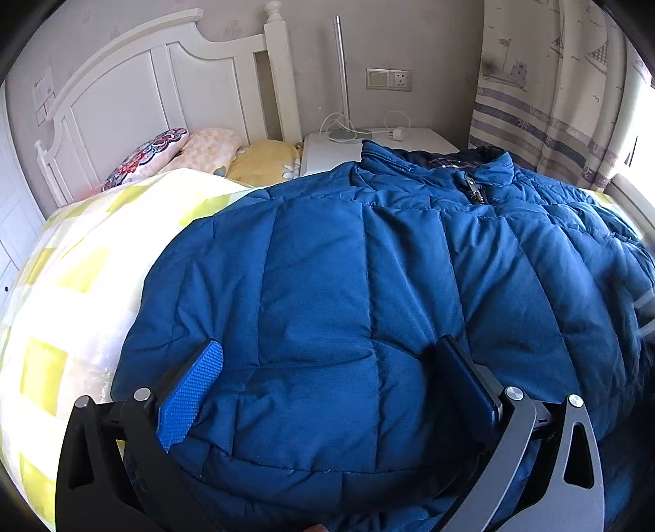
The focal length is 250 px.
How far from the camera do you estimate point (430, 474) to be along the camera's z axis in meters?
0.065

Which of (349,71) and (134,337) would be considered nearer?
(134,337)

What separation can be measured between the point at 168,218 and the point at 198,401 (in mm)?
223

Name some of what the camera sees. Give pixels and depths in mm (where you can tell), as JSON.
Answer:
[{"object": "white headboard", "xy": [135, 90]}, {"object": "large blue quilted puffer jacket", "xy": [368, 262], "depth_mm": 125}, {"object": "white nightstand", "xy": [339, 151], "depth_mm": 708}, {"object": "yellow-and-white checked cover", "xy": [82, 269]}, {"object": "patterned curtain", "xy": [549, 94]}]

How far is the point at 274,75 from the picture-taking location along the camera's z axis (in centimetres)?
65.0

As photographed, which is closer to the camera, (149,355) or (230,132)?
(149,355)

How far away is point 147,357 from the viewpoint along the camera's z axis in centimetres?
9.8

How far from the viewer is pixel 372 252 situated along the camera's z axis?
12.8cm

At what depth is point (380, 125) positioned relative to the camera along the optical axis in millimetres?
844

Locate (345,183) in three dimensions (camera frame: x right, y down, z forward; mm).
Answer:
(15, -82, 223)

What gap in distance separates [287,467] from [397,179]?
22.6 centimetres

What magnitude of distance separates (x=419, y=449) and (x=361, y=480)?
2.4 centimetres

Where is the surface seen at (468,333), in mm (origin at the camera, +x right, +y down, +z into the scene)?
(65, 28, 101)

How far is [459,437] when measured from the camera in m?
0.073

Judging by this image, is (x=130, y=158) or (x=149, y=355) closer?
(x=149, y=355)

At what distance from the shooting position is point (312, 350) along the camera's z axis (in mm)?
98

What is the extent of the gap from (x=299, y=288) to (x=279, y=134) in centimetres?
89.6

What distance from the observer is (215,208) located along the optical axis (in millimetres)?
257
